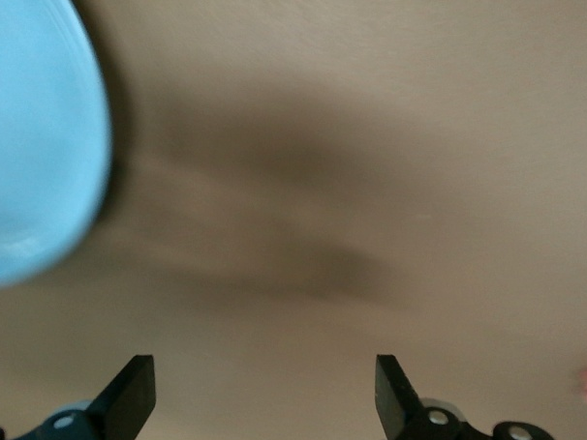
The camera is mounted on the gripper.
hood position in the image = not in view
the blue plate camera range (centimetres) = 18.9
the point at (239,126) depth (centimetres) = 19.4
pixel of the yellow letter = not found
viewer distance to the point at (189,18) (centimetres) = 17.4
